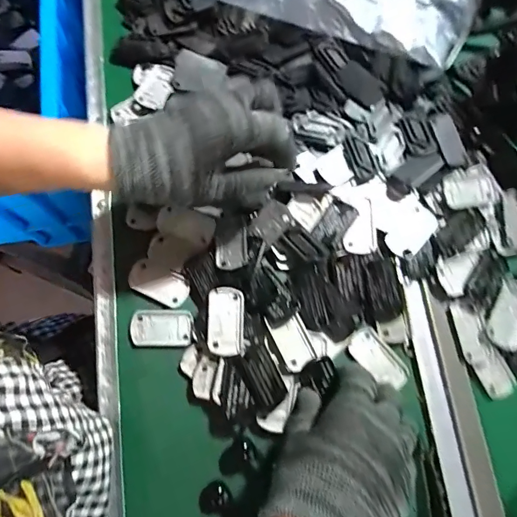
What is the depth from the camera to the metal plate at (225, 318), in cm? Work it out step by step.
Edge pixels: (225, 287), (224, 357)
Real size across the view ≈ 5.8 cm
Size in pixels = √((225 - 224)² + (357 - 287)²) = 70 px
Focal length ≈ 410 px
Distance = focal length × real size / size in pixels = 410 × 5.8 / 70 = 34.0 cm
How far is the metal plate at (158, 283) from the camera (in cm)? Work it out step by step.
Edge pixels: (129, 272), (189, 296)
Real size across the view ≈ 5.6 cm
Size in pixels = √((189 - 129)² + (296 - 272)²) = 65 px
Distance = focal length × real size / size in pixels = 410 × 5.6 / 65 = 35.3 cm
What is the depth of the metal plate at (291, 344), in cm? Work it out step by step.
Edge pixels: (281, 322), (301, 370)
Real size across the view ≈ 4.3 cm
Size in pixels = √((301 - 281)² + (370 - 322)²) = 52 px
Distance = focal length × real size / size in pixels = 410 × 4.3 / 52 = 33.9 cm
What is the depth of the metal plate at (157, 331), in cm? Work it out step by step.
Edge pixels: (129, 328), (192, 328)
Real size across the view ≈ 5.4 cm
Size in pixels = 192 - 129 = 63 px
Distance = focal length × real size / size in pixels = 410 × 5.4 / 63 = 35.1 cm
